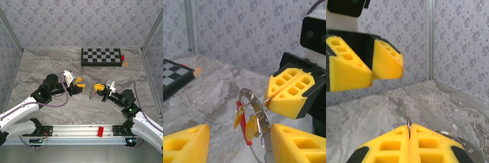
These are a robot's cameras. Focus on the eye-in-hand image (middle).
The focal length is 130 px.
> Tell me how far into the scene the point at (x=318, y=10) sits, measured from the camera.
15.8 centimetres
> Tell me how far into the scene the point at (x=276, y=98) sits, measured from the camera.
14.6 centimetres
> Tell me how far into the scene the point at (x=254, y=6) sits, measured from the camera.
61.7 centimetres
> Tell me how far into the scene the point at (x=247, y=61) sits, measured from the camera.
77.5 centimetres
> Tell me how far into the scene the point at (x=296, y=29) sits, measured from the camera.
60.5 centimetres
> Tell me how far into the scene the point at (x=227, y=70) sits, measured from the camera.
68.1 centimetres
